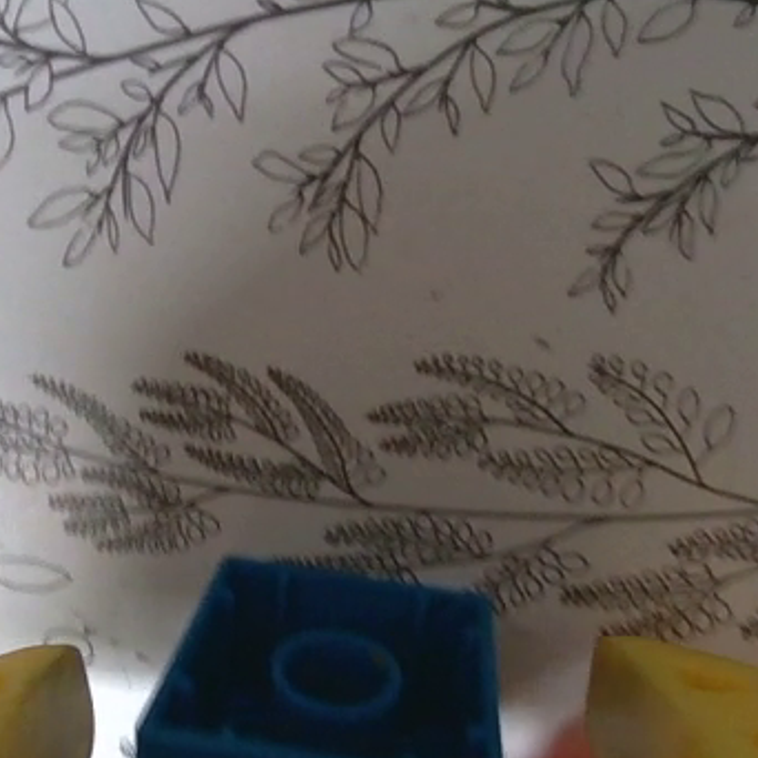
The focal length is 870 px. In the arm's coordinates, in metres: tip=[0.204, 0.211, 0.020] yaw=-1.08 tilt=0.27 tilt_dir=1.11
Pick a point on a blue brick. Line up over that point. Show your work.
Blue brick: pixel (324, 705)
Spot straight below the gripper: (341, 681)
Error right in the picture ≈ 0.000 m
Error up in the picture ≈ 0.006 m (measured parallel to the ground, though from here the point appears below the landing spot)
Picture right, in the arm's axes = (cos(yaw), sin(yaw)) = (cos(-1.08), sin(-1.08)) = (0.471, -0.882)
Picture up, in the arm's axes = (-sin(yaw), cos(yaw)) = (0.882, 0.471)
Move = error right × picture right + error up × picture up = 0.000 × (0.471, -0.882) + 0.006 × (0.882, 0.471) = (0.005, 0.003) m
New position = tip + move = (0.204, 0.211) + (0.005, 0.003) = (0.209, 0.214) m
Distance to move = √(0.005² + 0.003²) = 0.006 m
Lined up before the move (within 0.02 m)? 0.006 < 0.02, so yes
